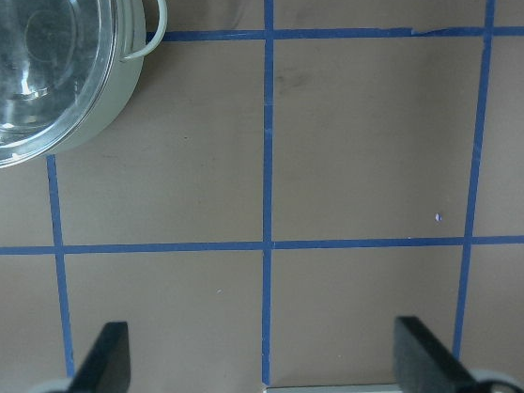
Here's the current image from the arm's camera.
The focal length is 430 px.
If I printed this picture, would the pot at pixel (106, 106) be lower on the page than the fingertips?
No.
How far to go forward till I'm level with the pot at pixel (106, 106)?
About 8.9 inches.
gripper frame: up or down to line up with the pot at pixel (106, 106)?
Up.
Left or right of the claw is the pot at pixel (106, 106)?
Left.
